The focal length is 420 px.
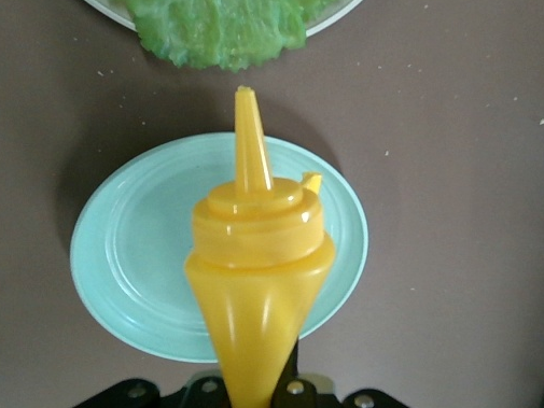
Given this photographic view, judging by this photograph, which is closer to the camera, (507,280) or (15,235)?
(15,235)

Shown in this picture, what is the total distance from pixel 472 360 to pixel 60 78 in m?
0.48

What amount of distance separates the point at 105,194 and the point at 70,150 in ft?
0.12

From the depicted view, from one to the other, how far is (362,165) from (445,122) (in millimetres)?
66

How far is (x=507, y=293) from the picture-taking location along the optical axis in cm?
40.6

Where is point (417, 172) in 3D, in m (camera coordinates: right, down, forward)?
(0.110, -0.024, 0.308)

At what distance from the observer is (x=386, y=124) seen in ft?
0.93

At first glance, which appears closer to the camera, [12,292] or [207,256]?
[207,256]

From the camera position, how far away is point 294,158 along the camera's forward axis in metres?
0.26

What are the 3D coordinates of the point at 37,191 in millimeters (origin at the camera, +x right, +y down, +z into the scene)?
(-145, -8, 267)

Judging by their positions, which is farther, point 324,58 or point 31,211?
point 31,211

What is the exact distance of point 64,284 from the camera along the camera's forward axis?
0.31 metres

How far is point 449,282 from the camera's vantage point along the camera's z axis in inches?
15.03

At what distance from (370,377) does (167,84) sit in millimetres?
362

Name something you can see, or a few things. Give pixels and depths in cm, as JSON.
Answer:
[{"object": "mint green plate", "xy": [127, 268], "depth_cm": 30.0}, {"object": "squeeze bottle", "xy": [256, 268], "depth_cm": 11.9}]

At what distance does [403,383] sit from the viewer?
0.46 m

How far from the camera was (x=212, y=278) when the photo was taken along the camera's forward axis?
0.382 feet

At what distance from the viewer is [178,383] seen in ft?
1.28
